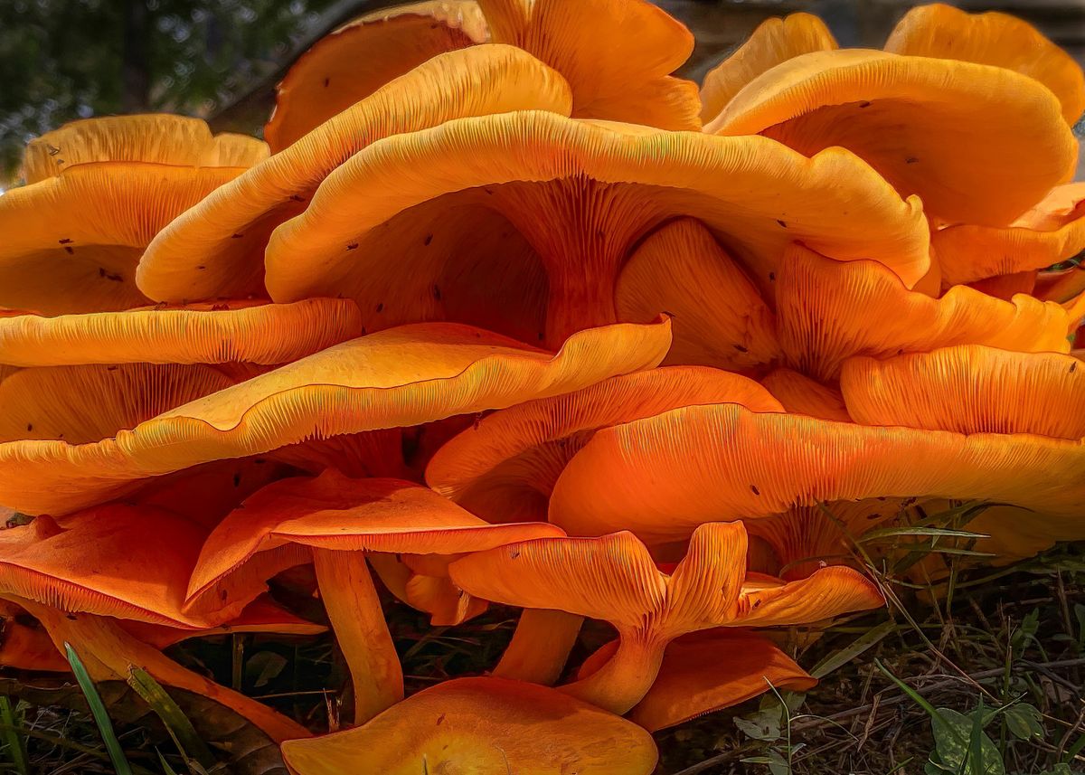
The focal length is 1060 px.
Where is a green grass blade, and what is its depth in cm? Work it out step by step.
Pixel: (172, 717)
Edges: (131, 667), (211, 768)
Size in pixels = √((211 - 131)² + (768 - 667)²) = 129 px
Real size ≈ 2.4 cm
Distance from the camera = focal length × real size / size in pixels = 1060 × 2.4 / 129 = 19.7 cm
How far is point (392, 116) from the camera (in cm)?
17.6
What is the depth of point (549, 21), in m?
0.20
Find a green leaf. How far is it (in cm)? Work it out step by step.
Pixel: (920, 532)
Edges: (863, 534), (986, 534)
Size in pixels = 986 - 863 = 123 px
Real size ≈ 2.3 cm
Distance from the camera = focal length × real size / size in pixels = 1060 × 2.3 / 123 = 19.8 cm
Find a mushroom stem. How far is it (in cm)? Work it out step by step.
Pixel: (132, 652)
Edges: (22, 602), (310, 735)
Size in pixels = √((310 - 22)² + (735 - 602)²) = 317 px
Real size ≈ 6.0 cm
Distance from the camera = focal length × real size / size in pixels = 1060 × 6.0 / 317 = 20.1 cm
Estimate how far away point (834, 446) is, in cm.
16.9
